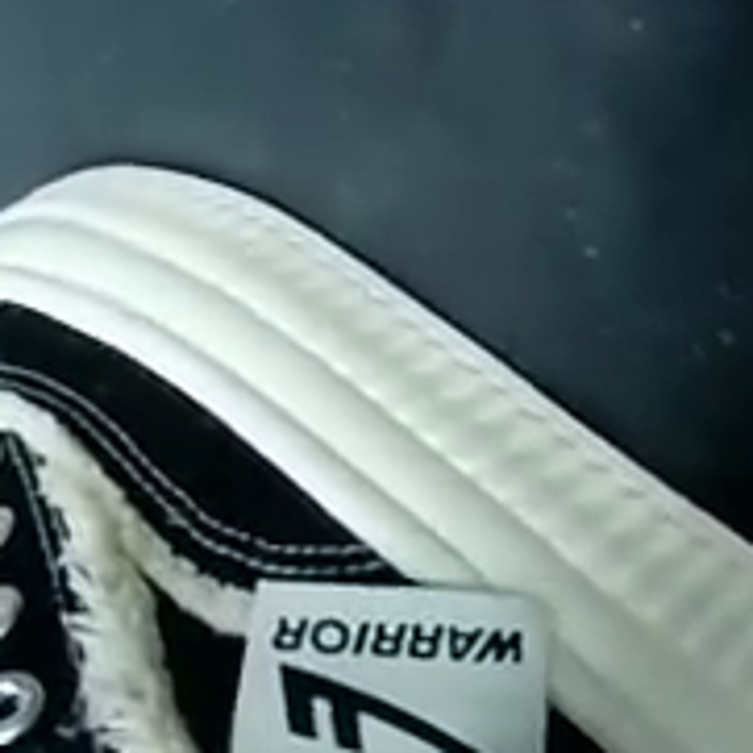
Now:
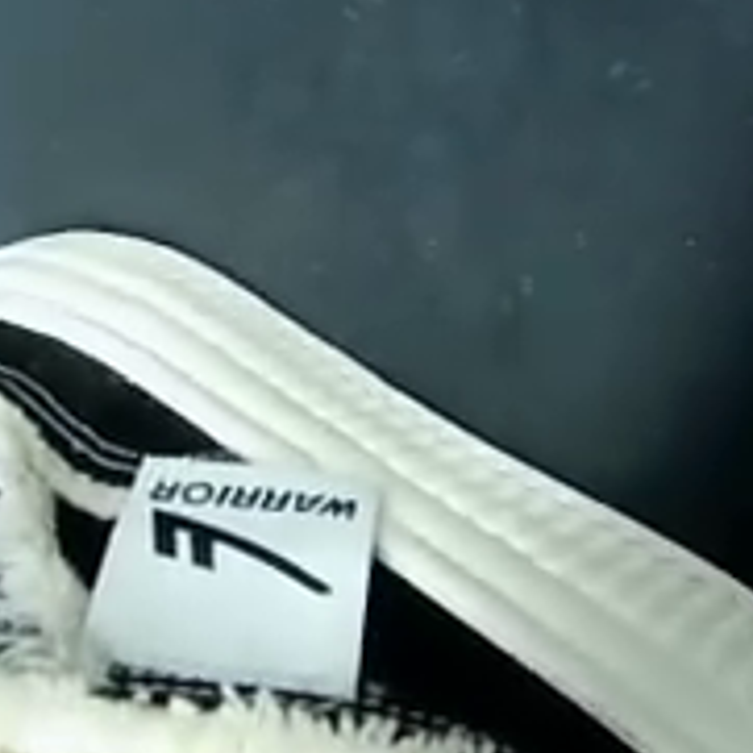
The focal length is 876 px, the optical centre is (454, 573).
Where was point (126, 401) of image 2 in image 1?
[222, 452]
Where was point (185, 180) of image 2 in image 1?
[251, 124]
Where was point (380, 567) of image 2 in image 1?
[552, 722]
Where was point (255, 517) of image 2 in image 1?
[404, 670]
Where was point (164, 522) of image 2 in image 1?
[295, 684]
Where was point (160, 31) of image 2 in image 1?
out of view
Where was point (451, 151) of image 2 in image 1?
[622, 152]
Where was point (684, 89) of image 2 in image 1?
out of view
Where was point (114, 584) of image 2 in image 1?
out of view
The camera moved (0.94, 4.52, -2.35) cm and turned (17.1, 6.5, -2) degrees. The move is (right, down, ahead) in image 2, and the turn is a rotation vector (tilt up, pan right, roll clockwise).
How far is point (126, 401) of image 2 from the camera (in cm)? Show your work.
In image 1: (222, 452)
Lens distortion: too large to triangulate
Depth: about 13.8 cm
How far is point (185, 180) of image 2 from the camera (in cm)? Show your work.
In image 1: (251, 124)
Lens distortion: too large to triangulate
Depth: about 15.7 cm
